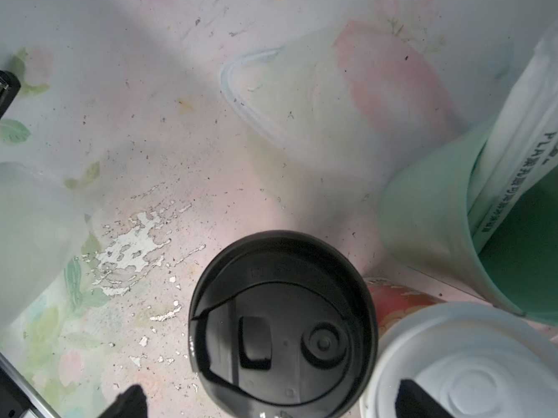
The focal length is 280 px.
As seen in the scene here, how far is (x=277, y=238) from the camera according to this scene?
0.388ft

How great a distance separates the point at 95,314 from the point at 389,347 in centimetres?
33.7

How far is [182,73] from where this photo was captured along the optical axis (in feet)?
1.055

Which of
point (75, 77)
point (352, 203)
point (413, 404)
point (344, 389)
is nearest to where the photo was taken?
point (413, 404)

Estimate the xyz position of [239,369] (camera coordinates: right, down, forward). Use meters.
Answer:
(-0.017, 0.064, 0.114)

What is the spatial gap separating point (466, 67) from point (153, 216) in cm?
35.4

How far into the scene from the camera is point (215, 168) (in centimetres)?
31.4

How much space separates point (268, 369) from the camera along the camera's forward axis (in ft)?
0.374

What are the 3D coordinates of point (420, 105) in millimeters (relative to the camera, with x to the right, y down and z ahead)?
(141, -95, 300)

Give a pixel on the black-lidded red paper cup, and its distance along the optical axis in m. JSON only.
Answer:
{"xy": [281, 329], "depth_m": 0.115}

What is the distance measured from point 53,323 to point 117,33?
33.1 centimetres

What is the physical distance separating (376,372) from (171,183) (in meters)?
0.272

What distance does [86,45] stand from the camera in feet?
1.092

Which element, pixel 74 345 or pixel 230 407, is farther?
pixel 74 345

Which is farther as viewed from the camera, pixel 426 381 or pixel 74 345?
pixel 74 345

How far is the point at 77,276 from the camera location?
0.321m

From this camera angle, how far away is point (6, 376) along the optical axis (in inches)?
12.50

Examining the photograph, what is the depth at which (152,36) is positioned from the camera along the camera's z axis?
1.072 ft
